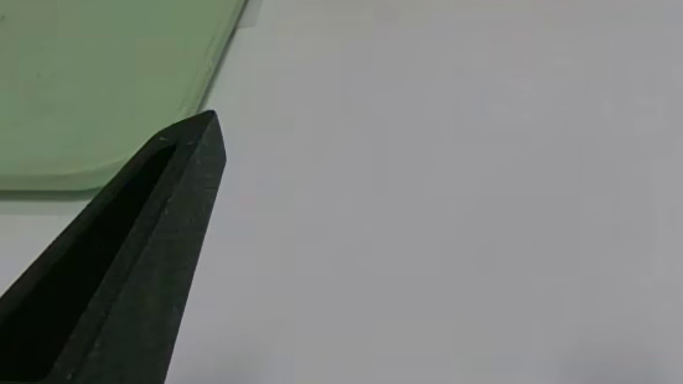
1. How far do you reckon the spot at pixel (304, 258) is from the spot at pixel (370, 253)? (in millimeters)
approximately 20mm
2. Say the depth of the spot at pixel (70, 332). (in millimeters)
approximately 90mm
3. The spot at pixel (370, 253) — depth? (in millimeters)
approximately 252mm
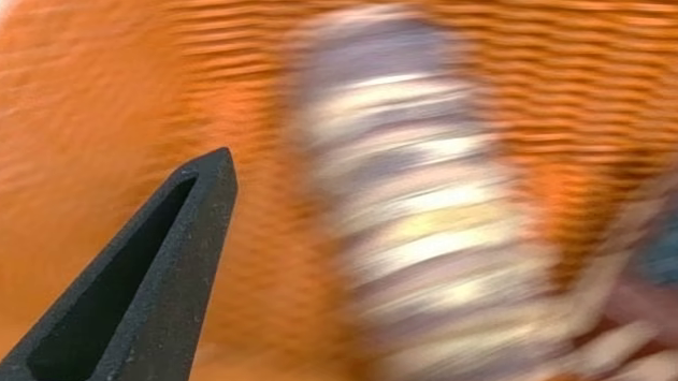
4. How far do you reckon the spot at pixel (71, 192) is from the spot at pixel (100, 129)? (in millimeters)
approximately 25mm
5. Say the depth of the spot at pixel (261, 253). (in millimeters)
approximately 268mm
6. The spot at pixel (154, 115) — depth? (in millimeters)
approximately 273mm
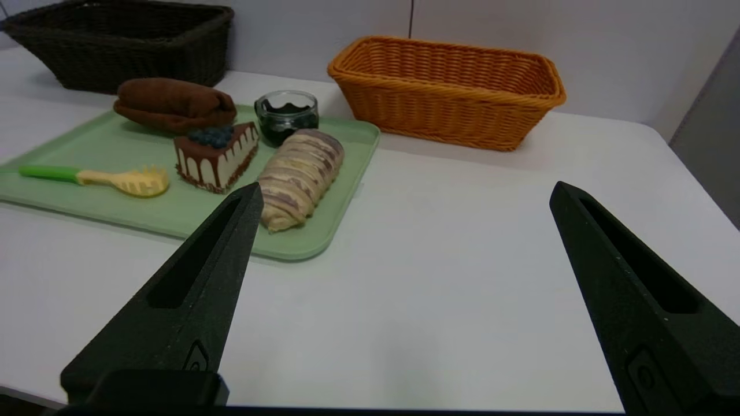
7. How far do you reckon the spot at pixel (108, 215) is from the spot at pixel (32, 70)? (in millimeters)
approximately 526mm
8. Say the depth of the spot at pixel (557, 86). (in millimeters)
approximately 454mm
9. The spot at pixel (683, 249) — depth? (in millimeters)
approximately 368mm
